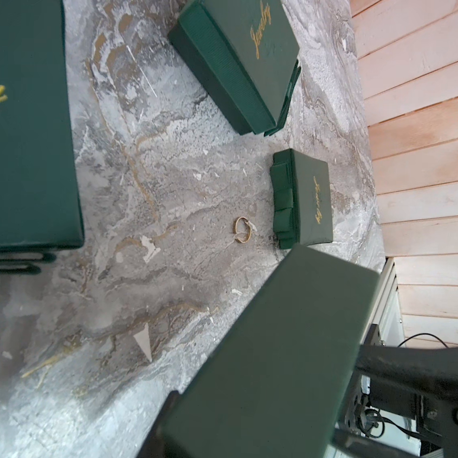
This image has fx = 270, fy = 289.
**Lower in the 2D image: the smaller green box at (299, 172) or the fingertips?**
In the 2D image, the fingertips appear lower than the smaller green box at (299, 172).

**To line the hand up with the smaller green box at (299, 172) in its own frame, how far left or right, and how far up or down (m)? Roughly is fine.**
The gripper should go 0.07 metres right and 0.03 metres up.

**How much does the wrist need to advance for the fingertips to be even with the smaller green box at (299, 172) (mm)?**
186 millimetres along the approach axis.

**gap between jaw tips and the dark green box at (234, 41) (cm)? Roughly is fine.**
I estimate 18 centimetres.

